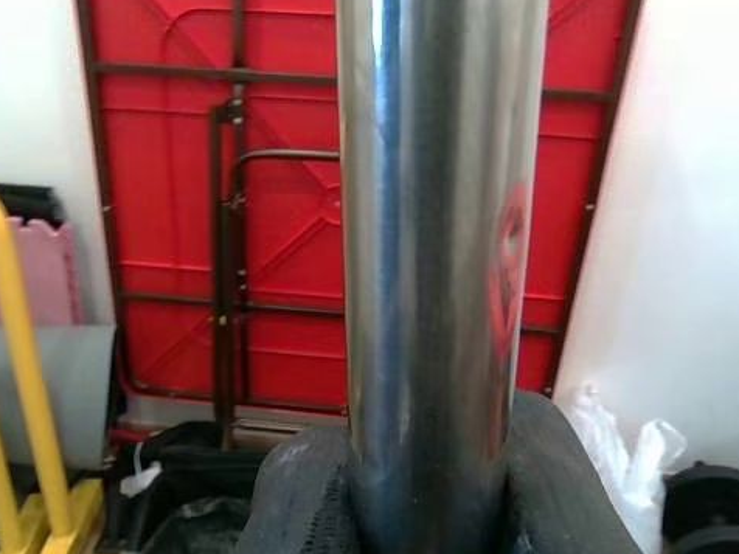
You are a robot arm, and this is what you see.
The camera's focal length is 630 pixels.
The estimated depth of the point at <124, 318> from the camera is 1.228 meters.
In this image, the depth of the point at <90, 492> is roughly 1.219 meters.
Between the point at <581, 218> and the point at <176, 489>, the one that lies farther from the camera is the point at <581, 218>.
The point at <190, 190> is at a depth of 1.126 meters.
Going straight from the point at <124, 318> to the point at <253, 16> covers 0.621 meters.
From the lens, the point at <253, 16> is about 1.015 meters away.
From the viewpoint of this photo, the point at <215, 67> is 1.045 meters away.
The direct distance between the point at <190, 190> and the point at <90, 492> works out to 0.640 meters.
